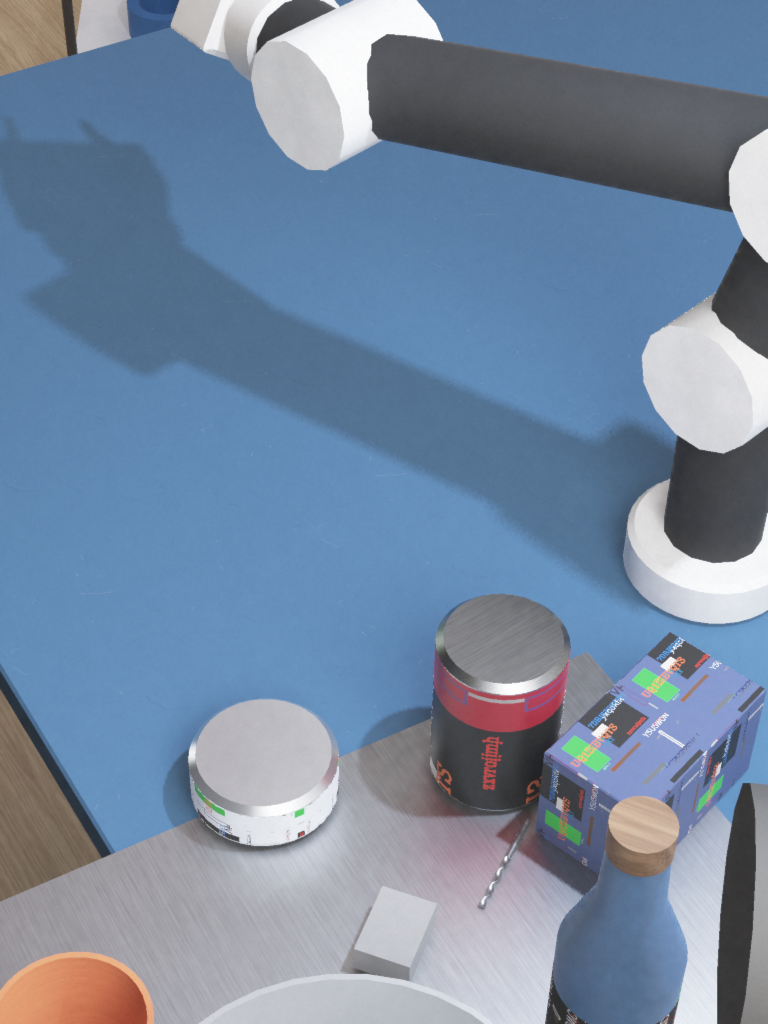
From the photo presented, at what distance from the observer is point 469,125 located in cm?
110.8

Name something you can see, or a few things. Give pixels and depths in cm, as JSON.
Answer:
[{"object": "bottle", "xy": [623, 928], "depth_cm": 85.9}, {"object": "can", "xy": [264, 772], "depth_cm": 109.6}]

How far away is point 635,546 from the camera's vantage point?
1233mm

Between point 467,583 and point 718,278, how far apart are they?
14.90 inches

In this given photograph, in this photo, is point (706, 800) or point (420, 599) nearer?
point (706, 800)

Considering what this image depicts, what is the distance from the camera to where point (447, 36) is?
1729 mm

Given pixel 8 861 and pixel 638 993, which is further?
pixel 8 861

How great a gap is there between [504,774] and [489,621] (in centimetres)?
8.8

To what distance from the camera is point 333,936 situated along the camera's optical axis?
1061mm

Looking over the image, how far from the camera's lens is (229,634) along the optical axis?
1218 mm

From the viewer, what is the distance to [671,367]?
1128mm

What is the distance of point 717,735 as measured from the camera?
1072 millimetres

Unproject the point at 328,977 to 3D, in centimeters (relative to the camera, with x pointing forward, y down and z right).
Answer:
(91.0, 21.6, -2.6)

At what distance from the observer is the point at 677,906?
1078 mm

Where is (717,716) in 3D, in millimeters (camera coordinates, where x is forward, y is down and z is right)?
(1081, 113, 184)

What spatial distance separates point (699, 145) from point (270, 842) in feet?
1.46

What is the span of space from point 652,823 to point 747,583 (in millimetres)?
402

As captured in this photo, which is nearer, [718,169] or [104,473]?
[718,169]
